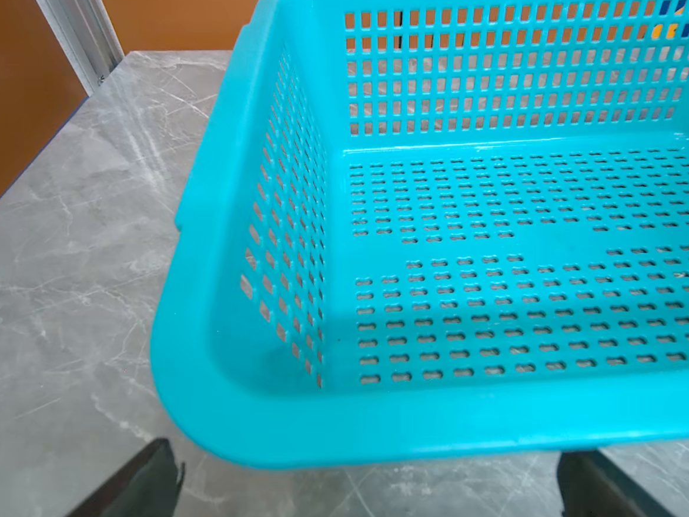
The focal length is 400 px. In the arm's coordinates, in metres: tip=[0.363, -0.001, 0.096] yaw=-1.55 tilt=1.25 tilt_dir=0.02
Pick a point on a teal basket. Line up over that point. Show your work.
Teal basket: at (488, 431)
Spot straight below the gripper: (370, 457)
Offset right in the picture ≈ 0.023 m
Offset up in the picture ≈ -0.003 m
Picture right, in the arm's axes = (cos(yaw), sin(yaw)) = (cos(-1.55), sin(-1.55)) = (0.021, -1.000)
Picture up, in the arm's axes = (-sin(yaw), cos(yaw)) = (1.000, 0.021)
Move = offset right · picture right + offset up · picture up = 0.023 · (0.021, -1.000) + (-0.003) · (1.000, 0.021) = (-0.003, -0.023) m
Goal = tip + move = (0.363, -0.001) + (-0.003, -0.023) = (0.360, -0.024) m
Length of the move = √((-0.003)² + (-0.023)²) = 0.023 m
Lined up already (within 0.02 m)? 0.023 ≥ 0.02, so no
